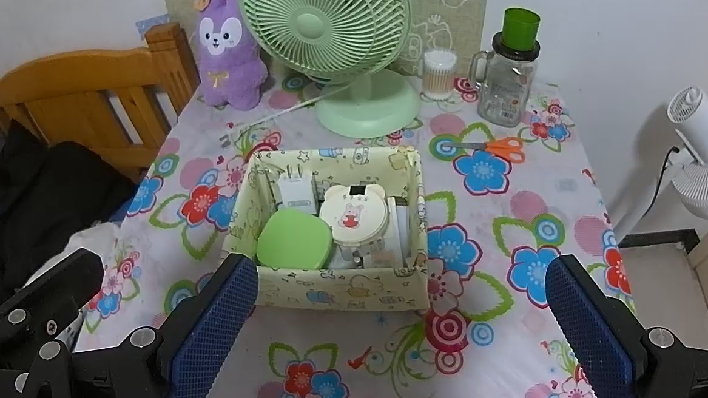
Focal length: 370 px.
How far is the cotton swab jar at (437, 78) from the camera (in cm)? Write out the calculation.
Physical span ≈ 8.6 cm
Edge pixels: (435, 99), (441, 49)
Span in the image = √((441 − 435)² + (99 − 49)²) = 50 px
Distance from the camera = focal length × physical span / span in the image = 370 × 8.6 / 50 = 63.6 cm
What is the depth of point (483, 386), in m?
0.32
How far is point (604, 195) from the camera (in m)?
0.95
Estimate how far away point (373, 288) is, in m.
0.33
